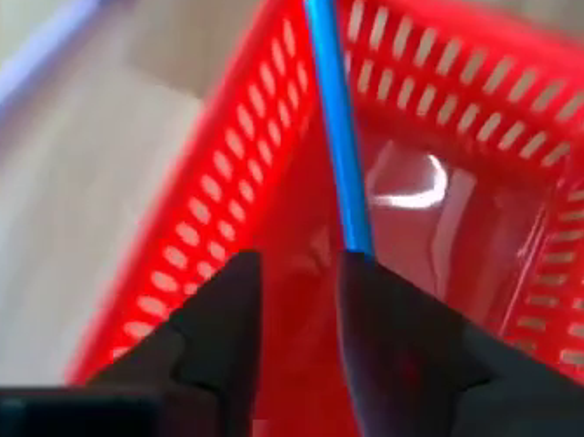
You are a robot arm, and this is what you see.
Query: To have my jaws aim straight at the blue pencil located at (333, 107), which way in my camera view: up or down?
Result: up
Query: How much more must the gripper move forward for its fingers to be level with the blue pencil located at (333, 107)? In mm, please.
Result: 49
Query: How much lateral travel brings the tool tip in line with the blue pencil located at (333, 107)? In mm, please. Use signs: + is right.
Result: 10
